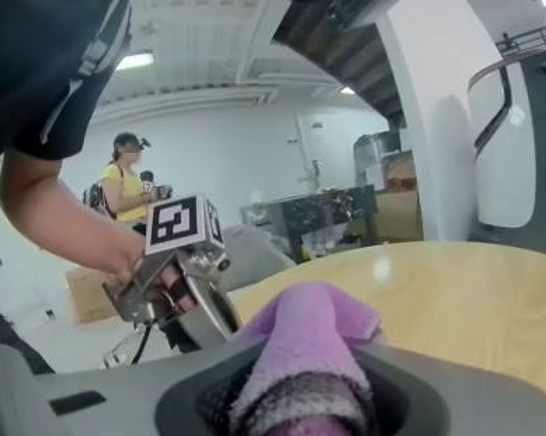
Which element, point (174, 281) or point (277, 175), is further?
point (277, 175)

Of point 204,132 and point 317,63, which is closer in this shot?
point 317,63

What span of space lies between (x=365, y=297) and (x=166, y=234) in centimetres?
25.9

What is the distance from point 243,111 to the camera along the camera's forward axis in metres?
3.132

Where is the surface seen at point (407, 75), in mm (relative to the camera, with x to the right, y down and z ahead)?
(601, -685, 770)

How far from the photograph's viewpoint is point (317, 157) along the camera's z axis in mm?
3482

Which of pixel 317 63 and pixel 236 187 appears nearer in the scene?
pixel 317 63

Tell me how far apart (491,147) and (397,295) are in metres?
1.028

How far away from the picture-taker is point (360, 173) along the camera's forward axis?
6.976ft

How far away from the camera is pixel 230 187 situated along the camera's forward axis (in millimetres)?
3129

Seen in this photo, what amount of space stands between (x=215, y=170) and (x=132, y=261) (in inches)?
119.28

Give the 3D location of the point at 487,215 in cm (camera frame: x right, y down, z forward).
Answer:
(106.4, -3.1, 74.9)

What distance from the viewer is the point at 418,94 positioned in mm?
774

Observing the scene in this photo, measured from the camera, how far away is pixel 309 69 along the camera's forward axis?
8.518 ft

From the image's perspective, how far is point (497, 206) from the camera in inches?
26.83

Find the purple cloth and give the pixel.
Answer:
(305, 368)

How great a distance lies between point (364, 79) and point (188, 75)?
7.111ft

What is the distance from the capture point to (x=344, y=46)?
1773mm
